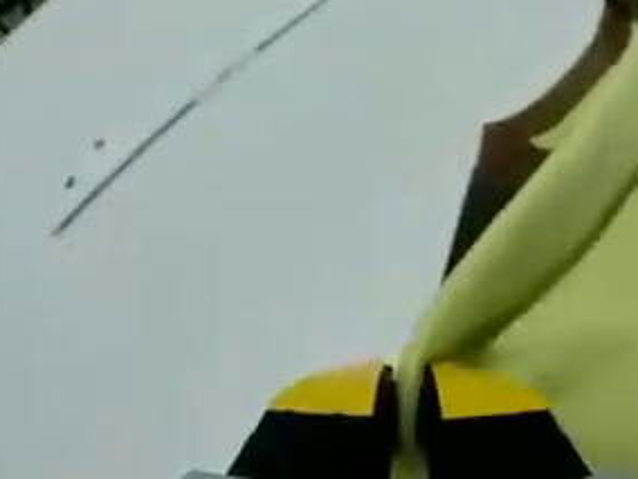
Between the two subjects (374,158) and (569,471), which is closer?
(569,471)

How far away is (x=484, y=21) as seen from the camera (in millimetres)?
230

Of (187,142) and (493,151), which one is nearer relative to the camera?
(493,151)

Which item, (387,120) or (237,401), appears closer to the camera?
(237,401)

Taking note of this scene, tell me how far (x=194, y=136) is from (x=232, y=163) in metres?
0.042

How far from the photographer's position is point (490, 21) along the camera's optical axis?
8.98 inches

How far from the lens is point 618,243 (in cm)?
13.4

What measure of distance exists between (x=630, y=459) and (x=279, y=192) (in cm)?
17.6

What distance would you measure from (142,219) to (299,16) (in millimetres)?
168

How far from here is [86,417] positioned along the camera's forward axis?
19.4 cm

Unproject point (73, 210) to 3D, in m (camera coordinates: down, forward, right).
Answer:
(-0.013, 0.276, -0.158)

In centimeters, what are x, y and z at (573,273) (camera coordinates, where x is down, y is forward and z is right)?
(1.3, 13.6, 7.9)

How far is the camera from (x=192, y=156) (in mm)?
257

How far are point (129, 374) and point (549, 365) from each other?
0.557 ft

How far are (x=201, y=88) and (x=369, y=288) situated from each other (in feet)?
0.608

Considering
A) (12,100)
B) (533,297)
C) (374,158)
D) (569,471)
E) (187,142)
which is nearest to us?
(569,471)

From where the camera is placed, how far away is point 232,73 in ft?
0.945

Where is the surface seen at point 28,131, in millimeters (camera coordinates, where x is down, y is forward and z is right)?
(-84, 372, -271)

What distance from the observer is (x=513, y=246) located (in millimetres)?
134

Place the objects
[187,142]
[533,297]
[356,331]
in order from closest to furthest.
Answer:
[533,297], [356,331], [187,142]

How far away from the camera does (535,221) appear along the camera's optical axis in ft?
0.447

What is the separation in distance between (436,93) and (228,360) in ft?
0.501

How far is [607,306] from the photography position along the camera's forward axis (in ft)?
0.413
